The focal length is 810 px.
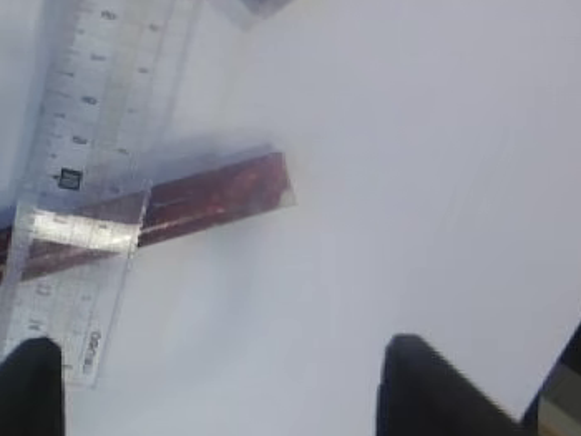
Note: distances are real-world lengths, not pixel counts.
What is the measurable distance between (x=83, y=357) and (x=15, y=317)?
0.073ft

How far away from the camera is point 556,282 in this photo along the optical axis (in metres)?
0.239

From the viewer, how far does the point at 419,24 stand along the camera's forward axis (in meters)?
0.204

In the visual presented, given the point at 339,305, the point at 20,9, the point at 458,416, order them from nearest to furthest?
the point at 458,416, the point at 20,9, the point at 339,305

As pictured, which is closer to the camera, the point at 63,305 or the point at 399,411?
the point at 399,411

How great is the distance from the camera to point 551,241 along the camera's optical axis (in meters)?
0.233

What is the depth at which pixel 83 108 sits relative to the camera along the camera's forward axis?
194 mm

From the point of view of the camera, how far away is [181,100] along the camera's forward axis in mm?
201

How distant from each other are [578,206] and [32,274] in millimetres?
146

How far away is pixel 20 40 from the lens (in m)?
0.190

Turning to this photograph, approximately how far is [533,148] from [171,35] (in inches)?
3.91

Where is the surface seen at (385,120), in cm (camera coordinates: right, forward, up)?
(2.4, 21.2, 2.5)

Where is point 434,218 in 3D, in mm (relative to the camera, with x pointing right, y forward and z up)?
(38, 225, 0)

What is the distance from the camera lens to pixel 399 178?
219 mm

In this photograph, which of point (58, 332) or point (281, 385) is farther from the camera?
point (281, 385)

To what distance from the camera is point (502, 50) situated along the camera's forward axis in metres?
0.210

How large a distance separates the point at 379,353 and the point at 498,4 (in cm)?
10.1

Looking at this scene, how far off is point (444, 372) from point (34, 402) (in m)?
0.052

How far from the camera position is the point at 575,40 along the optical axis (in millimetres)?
212

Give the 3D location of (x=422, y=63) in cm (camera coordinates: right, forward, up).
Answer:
(3.3, 20.8, 3.9)

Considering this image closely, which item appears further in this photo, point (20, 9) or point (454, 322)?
point (454, 322)

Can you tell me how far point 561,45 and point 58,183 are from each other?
0.131m

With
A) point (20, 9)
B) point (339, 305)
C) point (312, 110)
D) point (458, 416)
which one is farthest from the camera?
point (339, 305)
